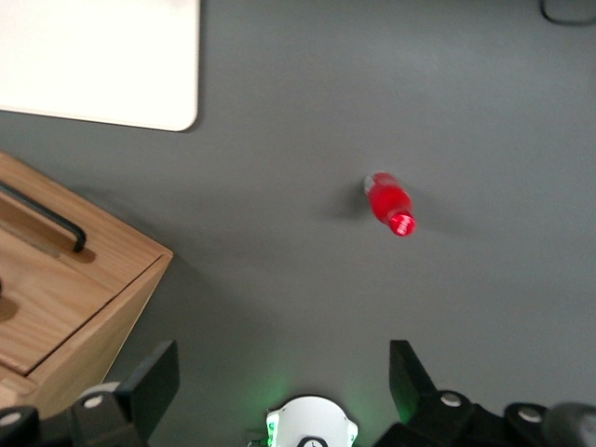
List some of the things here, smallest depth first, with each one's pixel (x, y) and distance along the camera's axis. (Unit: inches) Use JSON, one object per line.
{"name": "wooden drawer cabinet", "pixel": [66, 315], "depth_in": 16.1}
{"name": "red bottle", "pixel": [389, 203], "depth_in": 17.6}
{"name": "white rectangular board", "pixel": [129, 62], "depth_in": 21.2}

